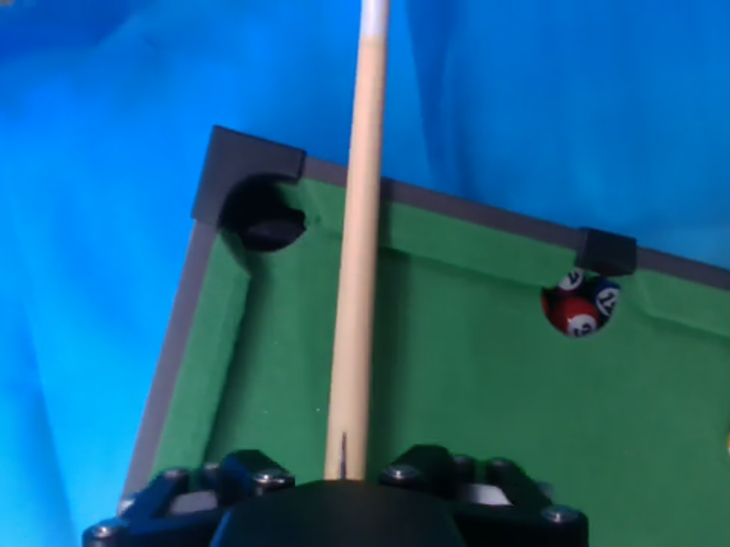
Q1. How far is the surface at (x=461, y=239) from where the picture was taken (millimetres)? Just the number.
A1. 290

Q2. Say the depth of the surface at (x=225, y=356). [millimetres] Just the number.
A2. 282

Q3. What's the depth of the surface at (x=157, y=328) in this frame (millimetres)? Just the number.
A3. 347

